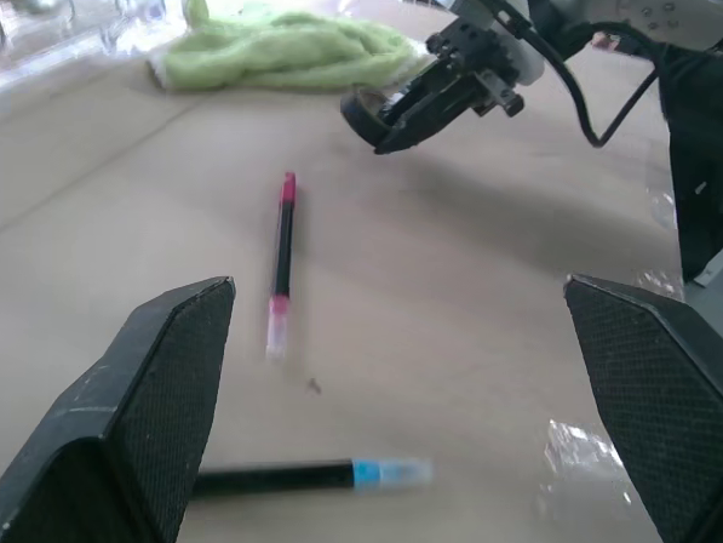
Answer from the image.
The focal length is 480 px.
Can you see whether the spot at pixel column 465, row 101 or the spot at pixel column 227, row 464 is farther from the camera? Tell me briefly.
=> Farther: the spot at pixel column 465, row 101
Depth reading at the spot at pixel column 53, row 173? [centimetres] Tell me briefly.
=> Looks like 30.5 cm.
From this vantage point, how far off is the spot at pixel column 368, row 27? [centimetres] Tell me briefly.
=> I'd say 48.0 cm.
How far away from the viewer does the spot at pixel column 637, row 189 sit? [centimetres] Tell me briefly.
=> I'd estimate 37.8 cm.
I'm trying to figure out how much farther back the spot at pixel column 148, row 108 is than the spot at pixel column 171, row 525. Any idea? [centimetres] Tell me briefly.
=> That's about 30.9 cm.
For the log: distance between the spot at pixel column 171, row 525 and the spot at pixel column 148, row 108? [centimetres] Tell me briefly.
=> 37.9 cm
